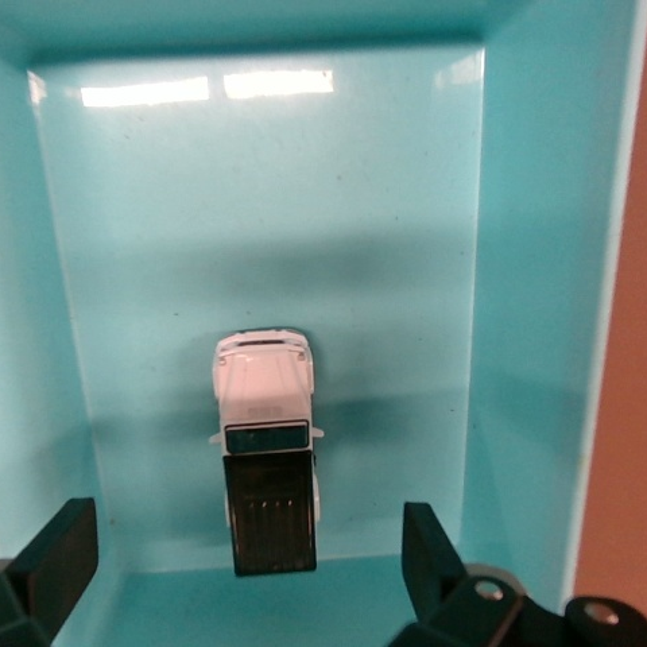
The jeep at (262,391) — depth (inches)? Close to 10 in.
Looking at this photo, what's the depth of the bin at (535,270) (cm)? Around 22 cm.
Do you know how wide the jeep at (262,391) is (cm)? I'd estimate 4 cm.
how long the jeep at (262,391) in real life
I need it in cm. I make the jeep at (262,391) about 12 cm.
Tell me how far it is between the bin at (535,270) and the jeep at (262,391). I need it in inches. About 5 in.
